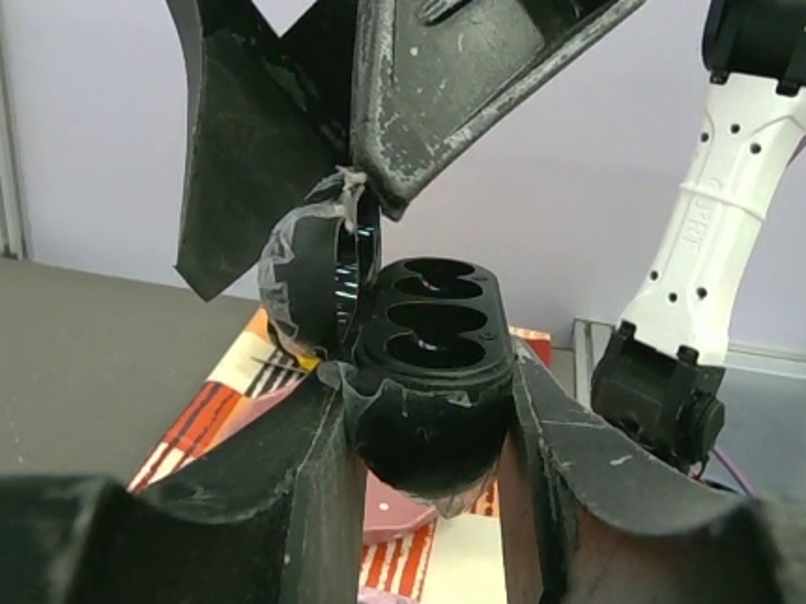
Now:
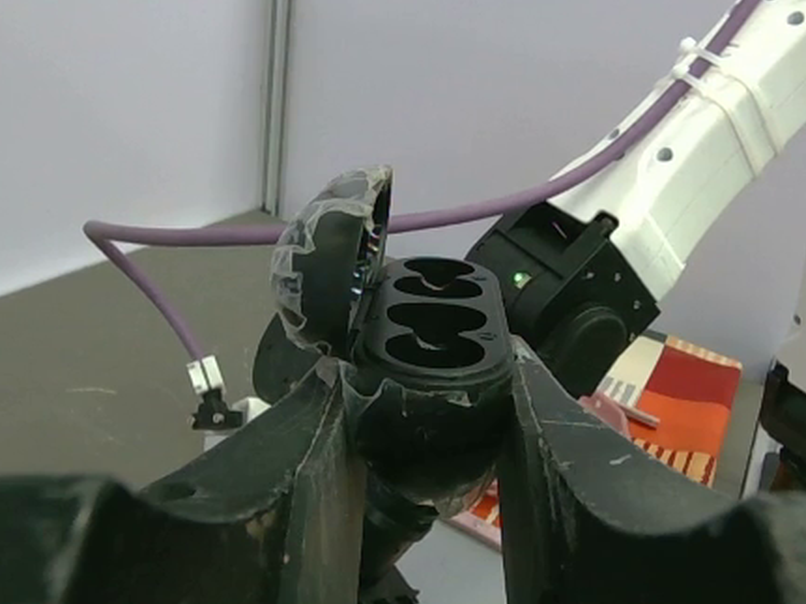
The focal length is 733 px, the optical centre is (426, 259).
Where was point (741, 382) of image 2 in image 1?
[552, 351]
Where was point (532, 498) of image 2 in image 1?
on the gripper
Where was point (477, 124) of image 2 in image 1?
hidden
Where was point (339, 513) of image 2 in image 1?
on the gripper
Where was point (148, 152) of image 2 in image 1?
out of view
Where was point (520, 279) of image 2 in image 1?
hidden
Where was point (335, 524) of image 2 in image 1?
on the gripper
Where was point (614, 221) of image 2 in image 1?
hidden
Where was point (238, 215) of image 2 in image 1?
out of view
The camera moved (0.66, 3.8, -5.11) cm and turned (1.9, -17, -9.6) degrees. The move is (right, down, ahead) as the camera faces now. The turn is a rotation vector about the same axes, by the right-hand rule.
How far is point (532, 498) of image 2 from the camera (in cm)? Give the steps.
In image 1: it moves with the camera, so can't triangulate
Depth by eye ≈ 8.2 cm
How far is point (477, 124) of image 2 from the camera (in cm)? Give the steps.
In image 1: hidden, so can't triangulate
Depth by eye ≈ 92.2 cm
